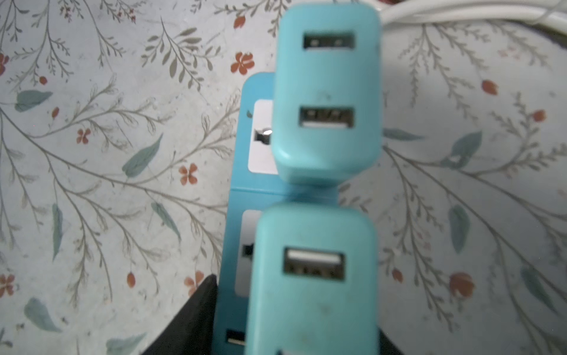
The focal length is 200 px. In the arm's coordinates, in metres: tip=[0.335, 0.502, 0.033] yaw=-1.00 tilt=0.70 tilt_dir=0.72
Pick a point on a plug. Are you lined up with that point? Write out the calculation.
Plug: pixel (325, 329)
Where the gripper would land if it went straight down: (275, 275)
Gap right in the image ≈ 0.018 m
Gap up in the image ≈ 0.008 m (measured parallel to the ground, though from here the point appears below the landing spot)
Image right, in the arm's axes = (cos(yaw), sin(yaw)) = (cos(-1.00), sin(-1.00)) = (0.540, -0.841)
Image up, in the arm's axes = (-sin(yaw), cos(yaw)) = (0.841, 0.540)
Move = gap right × image right + gap up × image up = 0.018 × (0.540, -0.841) + 0.008 × (0.841, 0.540) = (0.016, -0.011) m
Goal = tip + move = (0.335, 0.502) + (0.016, -0.011) = (0.351, 0.491) m
Length of the move = √(0.016² + (-0.011)²) = 0.019 m
Lined up (within 0.02 m)? 0.019 < 0.02, so yes
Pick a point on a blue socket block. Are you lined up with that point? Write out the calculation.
Blue socket block: pixel (257, 190)
Where the gripper would land if it went straight down: (275, 275)
Gap right in the image ≈ -0.004 m
Gap up in the image ≈ 0.040 m
Image right, in the arm's axes = (cos(yaw), sin(yaw)) = (cos(-1.00), sin(-1.00)) = (0.540, -0.841)
Image up, in the arm's axes = (-sin(yaw), cos(yaw)) = (0.841, 0.540)
Move = gap right × image right + gap up × image up = -0.004 × (0.540, -0.841) + 0.040 × (0.841, 0.540) = (0.031, 0.025) m
Goal = tip + move = (0.335, 0.502) + (0.031, 0.025) = (0.366, 0.527) m
Length of the move = √(0.031² + 0.025²) = 0.040 m
Lined up (within 0.02 m)? 0.040 ≥ 0.02, so no
